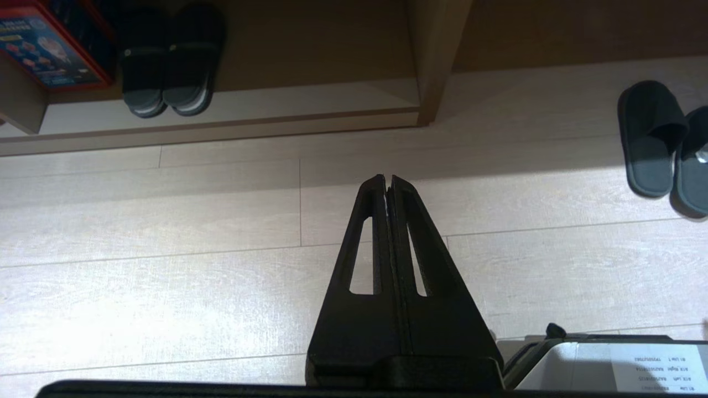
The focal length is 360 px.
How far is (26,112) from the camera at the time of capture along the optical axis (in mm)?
704

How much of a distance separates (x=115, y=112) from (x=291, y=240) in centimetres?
45.4

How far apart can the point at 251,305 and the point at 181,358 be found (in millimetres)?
151

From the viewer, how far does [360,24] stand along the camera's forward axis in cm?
80.0

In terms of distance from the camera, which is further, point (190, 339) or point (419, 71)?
point (419, 71)

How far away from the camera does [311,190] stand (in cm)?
75.2

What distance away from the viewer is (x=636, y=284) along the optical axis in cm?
67.1

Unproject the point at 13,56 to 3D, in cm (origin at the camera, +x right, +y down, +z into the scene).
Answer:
(-64.0, -26.9, 66.7)

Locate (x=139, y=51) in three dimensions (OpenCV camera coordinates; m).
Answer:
(-0.450, -0.311, 0.742)

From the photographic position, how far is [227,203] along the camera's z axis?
74.7 centimetres

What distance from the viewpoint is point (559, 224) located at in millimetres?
714

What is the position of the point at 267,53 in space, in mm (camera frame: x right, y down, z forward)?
(-193, -323, 782)

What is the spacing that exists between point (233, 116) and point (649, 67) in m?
0.945

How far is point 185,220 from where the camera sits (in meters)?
0.736

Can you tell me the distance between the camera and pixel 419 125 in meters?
0.788

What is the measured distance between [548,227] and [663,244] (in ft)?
0.717

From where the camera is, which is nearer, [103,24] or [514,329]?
[514,329]

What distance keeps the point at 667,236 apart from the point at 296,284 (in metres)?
0.731

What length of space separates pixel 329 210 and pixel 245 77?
337 mm

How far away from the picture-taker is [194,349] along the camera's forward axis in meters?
0.649

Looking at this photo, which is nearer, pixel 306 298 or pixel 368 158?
pixel 306 298
